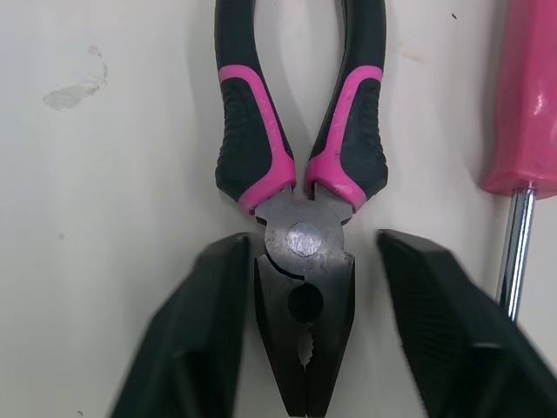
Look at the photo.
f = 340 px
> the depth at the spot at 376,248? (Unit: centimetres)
around 10.3 centimetres
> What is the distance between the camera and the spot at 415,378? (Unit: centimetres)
around 8.2 centimetres
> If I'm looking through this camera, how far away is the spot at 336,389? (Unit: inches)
around 3.6 inches
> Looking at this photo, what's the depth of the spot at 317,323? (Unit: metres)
around 0.087 metres
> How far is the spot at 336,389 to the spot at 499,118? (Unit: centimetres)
around 9.6 centimetres
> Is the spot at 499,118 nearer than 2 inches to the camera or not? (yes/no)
no
